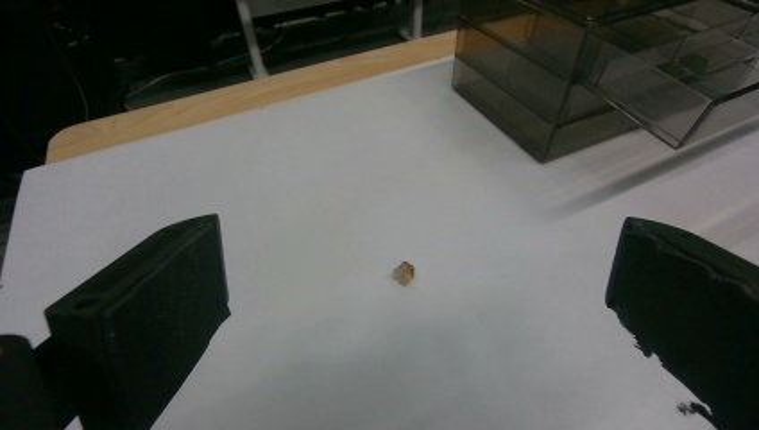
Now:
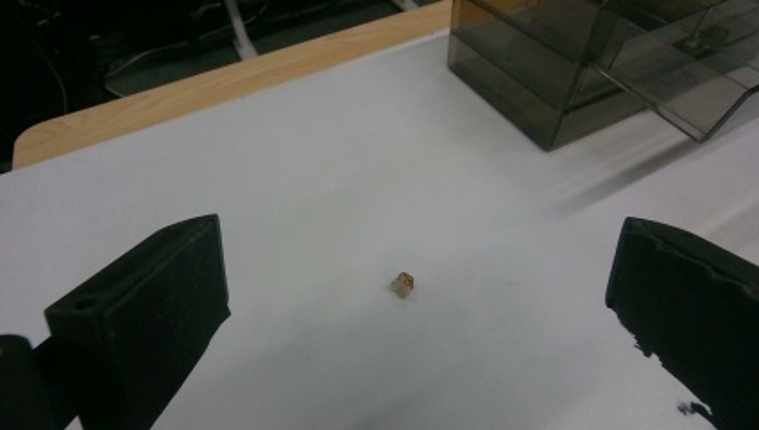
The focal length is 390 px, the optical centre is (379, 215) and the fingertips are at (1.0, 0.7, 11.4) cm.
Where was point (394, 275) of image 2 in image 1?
[396, 264]
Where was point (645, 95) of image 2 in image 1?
[630, 111]
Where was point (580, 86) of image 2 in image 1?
[571, 102]
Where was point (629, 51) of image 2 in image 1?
[614, 71]
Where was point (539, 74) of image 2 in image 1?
[535, 92]
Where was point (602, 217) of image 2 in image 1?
[591, 223]
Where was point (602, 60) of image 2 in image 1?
[590, 77]
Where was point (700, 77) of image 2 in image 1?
[684, 102]
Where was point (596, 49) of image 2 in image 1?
[585, 69]
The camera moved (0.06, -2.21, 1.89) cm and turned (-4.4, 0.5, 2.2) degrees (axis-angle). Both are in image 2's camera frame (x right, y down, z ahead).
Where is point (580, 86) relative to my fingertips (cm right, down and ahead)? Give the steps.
Match in image 1: (571, 102)
Lens distortion: small
Corrected for the turn = (571, 102) rotated by (4.4, -0.5, -2.2) degrees = (567, 62)
Shift in y = 62 - 86 = -24 px
Pixels from centre = 62 - 215 = -153 px
Depth = (focal length * move down - pixels from centre * move ahead) / shift = (390 * (-2.21) - (-153) * 1.89) / (-24) = (-861.9 - (-289.17)) / (-24) = -572.73 / (-24) = 23.9 cm
Right of the camera = (x - centre x) * depth / focal length = (580 - 379) * 23.9 / 390 = 12.3 cm
Down from the camera = (y - centre y) * depth / focal length = (86 - 215) * 23.9 / 390 = -7.9 cm
From the fingertips = (right, down, depth) - fingertips = (12.3, -7.9, 23.9) - (1.0, 0.7, 11.4) = (11.3, -8.6, 12.5) cm
Would closing now pinch that exact spot? no
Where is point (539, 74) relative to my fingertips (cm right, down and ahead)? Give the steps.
Match in image 1: (535, 92)
Lens distortion: small
Corrected for the turn = (535, 92) rotated by (4.4, -0.5, -2.2) degrees = (530, 53)
Shift in y = 53 - 74 = -21 px
Pixels from centre = 53 - 215 = -162 px
Depth = (focal length * move down - pixels from centre * move ahead) / shift = (390 * (-2.21) - (-162) * 1.89) / (-21) = (-861.9 - (-306.18)) / (-21) = -555.72 / (-21) = 26.5 cm
Right of the camera ~ 11.0 cm
Down from the camera ~ -9.7 cm
From the fingertips = (right, down, depth) - fingertips = (11.0, -9.7, 26.5) - (1.0, 0.7, 11.4) = (10.0, -10.4, 15.1) cm
Would closing now pinch that exact spot? no
